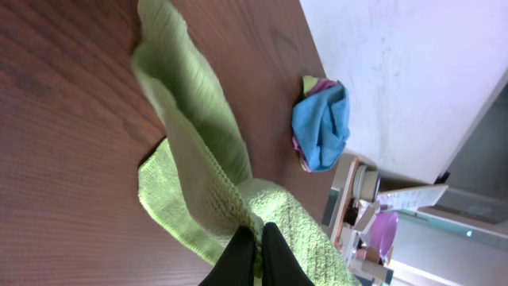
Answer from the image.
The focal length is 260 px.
1. I'd like to know the width of the blue cloth at (320, 123).
A) 11.2 cm
B) 5.5 cm
C) 22.9 cm
A
2. What distance is the blue cloth at (320, 123) from the camera at?
A) 36.4 cm
B) 17.7 cm
C) 52.1 cm
D) 25.3 cm
C
